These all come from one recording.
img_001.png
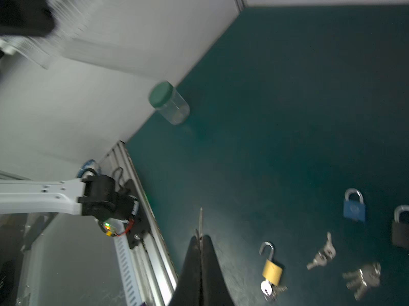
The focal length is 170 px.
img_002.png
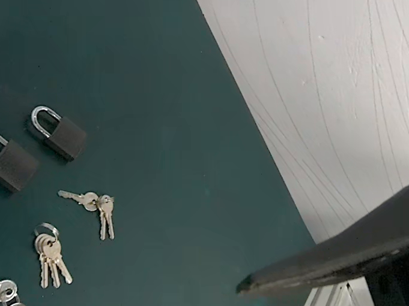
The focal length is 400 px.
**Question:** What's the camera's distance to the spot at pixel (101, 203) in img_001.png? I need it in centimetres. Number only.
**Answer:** 39.0

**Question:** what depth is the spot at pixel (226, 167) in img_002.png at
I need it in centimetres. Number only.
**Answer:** 58.4

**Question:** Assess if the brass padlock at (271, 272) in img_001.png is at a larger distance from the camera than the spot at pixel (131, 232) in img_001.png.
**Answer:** no

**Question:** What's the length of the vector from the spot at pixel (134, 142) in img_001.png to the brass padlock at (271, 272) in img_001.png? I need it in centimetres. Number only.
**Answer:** 57.8

